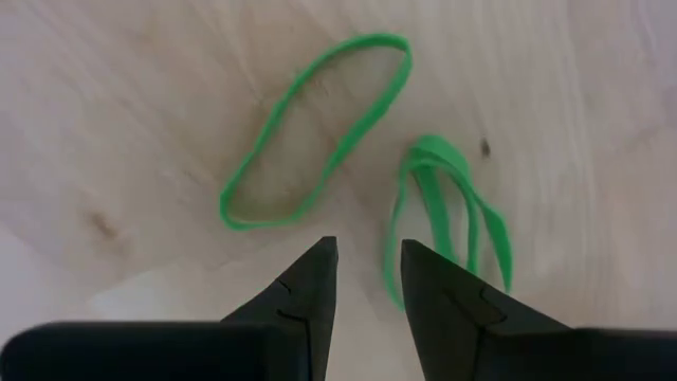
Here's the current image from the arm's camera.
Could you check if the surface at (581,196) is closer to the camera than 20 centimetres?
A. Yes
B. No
A

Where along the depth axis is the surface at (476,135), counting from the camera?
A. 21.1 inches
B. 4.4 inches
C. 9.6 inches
B

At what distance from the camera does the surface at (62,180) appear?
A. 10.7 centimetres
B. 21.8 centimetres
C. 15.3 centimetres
A

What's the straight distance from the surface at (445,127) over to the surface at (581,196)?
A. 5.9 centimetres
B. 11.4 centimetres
A

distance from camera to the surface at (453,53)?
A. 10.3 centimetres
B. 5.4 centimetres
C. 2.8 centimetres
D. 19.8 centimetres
A

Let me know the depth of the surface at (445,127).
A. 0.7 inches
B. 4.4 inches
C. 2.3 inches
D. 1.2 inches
B

